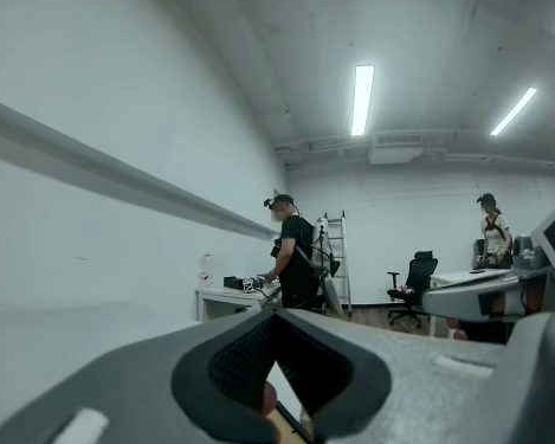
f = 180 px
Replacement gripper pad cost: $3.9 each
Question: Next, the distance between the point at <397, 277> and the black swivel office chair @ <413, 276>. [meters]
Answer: 0.54 m

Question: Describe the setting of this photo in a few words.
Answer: A white-walled indoor workspace

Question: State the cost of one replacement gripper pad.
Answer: One replacement gripper pad costs $3.9.

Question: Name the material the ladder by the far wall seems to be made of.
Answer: Metal, likely aluminium

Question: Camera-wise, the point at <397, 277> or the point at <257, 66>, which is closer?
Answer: the point at <257, 66>

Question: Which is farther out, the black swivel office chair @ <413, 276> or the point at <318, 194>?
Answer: the point at <318, 194>

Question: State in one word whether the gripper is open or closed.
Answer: Open

